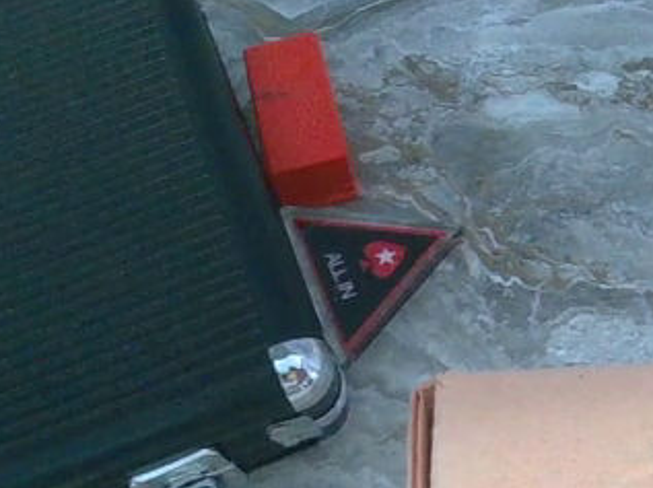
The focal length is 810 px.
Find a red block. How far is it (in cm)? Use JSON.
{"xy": [301, 136], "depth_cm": 29.2}
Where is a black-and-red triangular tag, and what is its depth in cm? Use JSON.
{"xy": [367, 264], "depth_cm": 29.6}
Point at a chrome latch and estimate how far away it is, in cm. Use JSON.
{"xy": [184, 484], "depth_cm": 23.9}
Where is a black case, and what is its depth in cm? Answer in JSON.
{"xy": [42, 299], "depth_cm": 23.2}
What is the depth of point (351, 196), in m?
0.311
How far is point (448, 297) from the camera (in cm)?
29.8
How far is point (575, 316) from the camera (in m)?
0.293
